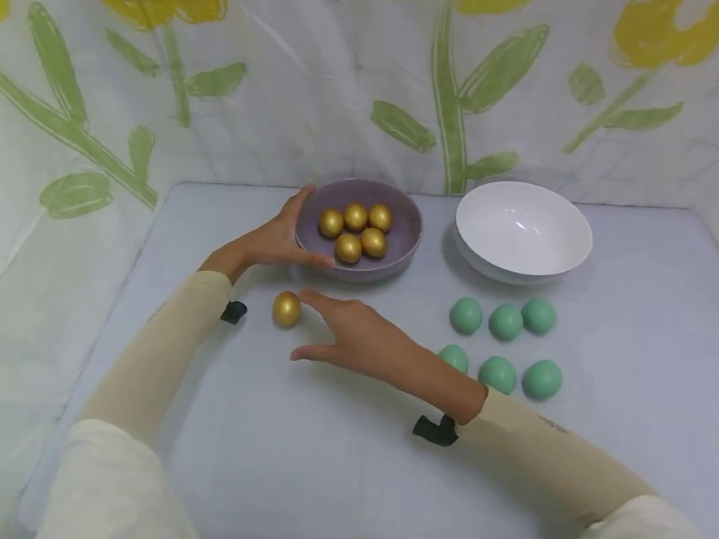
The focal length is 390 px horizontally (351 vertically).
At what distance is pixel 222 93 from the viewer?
1.774 ft

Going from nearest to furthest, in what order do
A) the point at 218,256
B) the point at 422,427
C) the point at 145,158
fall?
the point at 422,427, the point at 218,256, the point at 145,158

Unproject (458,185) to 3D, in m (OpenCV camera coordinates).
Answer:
(0.179, -0.170, 0.702)

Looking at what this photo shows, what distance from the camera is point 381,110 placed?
0.56m

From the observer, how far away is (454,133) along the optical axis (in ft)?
1.95

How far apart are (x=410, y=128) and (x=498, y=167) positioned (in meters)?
0.17

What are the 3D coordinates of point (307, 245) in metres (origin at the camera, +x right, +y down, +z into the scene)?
(-0.087, -0.045, 0.638)

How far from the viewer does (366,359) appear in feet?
1.38

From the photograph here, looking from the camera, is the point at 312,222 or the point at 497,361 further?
the point at 312,222

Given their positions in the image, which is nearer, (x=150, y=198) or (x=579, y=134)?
(x=579, y=134)

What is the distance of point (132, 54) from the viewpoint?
483 mm

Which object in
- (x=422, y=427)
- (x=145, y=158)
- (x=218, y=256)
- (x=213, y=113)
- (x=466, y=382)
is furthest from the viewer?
(x=145, y=158)

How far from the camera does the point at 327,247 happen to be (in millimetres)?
640

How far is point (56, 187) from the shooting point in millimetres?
457

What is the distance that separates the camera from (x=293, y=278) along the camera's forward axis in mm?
622

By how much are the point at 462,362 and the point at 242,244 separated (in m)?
0.34

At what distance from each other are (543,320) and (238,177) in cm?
57.9

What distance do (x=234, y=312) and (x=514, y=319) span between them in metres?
0.41

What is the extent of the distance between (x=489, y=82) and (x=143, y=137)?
0.53 m

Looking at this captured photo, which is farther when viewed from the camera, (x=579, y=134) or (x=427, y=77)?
(x=579, y=134)

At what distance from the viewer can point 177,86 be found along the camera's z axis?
0.52m

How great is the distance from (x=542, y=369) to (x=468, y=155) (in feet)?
1.24

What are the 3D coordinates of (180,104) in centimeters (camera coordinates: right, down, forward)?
(-26.1, -26.8, 55.1)
